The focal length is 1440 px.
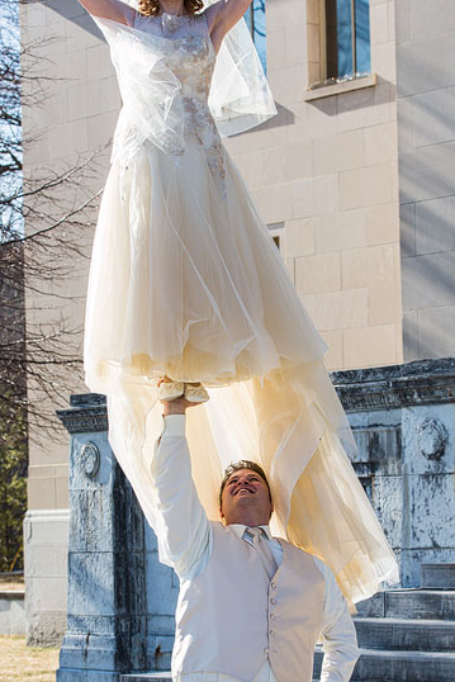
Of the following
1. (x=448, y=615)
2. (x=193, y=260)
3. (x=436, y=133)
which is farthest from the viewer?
(x=436, y=133)

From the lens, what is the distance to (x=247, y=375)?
5.07m

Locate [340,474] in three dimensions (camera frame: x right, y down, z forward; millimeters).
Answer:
(429, 507, 5449)

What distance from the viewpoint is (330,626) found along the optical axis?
5146 mm

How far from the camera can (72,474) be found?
36.7 feet

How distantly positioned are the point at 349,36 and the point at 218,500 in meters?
12.7

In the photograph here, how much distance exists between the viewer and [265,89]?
6.02 meters

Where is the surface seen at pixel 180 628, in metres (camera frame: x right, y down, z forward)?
(-0.17, 1.01, 5.03)

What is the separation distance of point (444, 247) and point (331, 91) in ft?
11.9

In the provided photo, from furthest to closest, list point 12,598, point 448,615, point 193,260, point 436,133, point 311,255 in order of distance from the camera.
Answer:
point 12,598
point 311,255
point 436,133
point 448,615
point 193,260

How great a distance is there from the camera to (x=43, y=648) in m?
19.3

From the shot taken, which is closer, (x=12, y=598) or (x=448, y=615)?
(x=448, y=615)

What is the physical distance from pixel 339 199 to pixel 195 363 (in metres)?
12.0

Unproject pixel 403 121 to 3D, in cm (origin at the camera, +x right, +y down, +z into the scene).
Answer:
(173, -216, 1436)

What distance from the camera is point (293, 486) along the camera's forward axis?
5332mm

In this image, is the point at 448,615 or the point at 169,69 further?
the point at 448,615

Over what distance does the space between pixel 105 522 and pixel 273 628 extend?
6.02 metres

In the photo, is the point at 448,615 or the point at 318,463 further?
the point at 448,615

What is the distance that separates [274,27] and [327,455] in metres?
13.0

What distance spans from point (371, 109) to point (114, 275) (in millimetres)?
11895

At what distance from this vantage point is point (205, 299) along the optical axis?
5021 millimetres

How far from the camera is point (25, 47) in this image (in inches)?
725

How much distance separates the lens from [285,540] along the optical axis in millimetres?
5217
